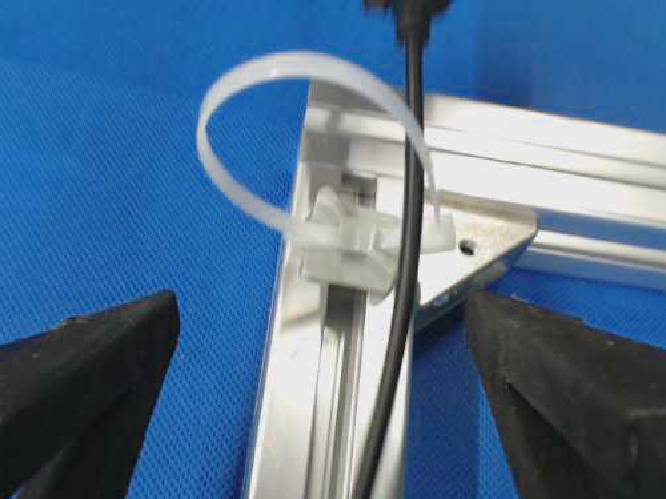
Query: Measure point x=293, y=100 to point x=634, y=316, straight line.
(A) 107 mm (B) 165 mm
Result: (A)
Query: Let me know the depth of point x=634, y=316.
(A) 414 mm (B) 221 mm
Result: (B)
Query: i need the depth for point x=394, y=369
(A) 48 mm (B) 166 mm (C) 309 mm (D) 89 mm
Result: (B)
Query: Point x=425, y=371 and point x=626, y=398: which one is nearer to the camera?
(A) point x=626, y=398 (B) point x=425, y=371
Result: (A)
Query: Please report the distance between the lens and point x=293, y=100.
(A) 241 mm (B) 139 mm
Result: (A)
Query: For the log: distance between point x=626, y=398 and point x=80, y=216?
(A) 70 mm (B) 323 mm (C) 150 mm
Result: (C)
Query: What distance separates point x=80, y=216 from the camera?
(A) 301 mm (B) 212 mm (C) 149 mm
Result: (B)
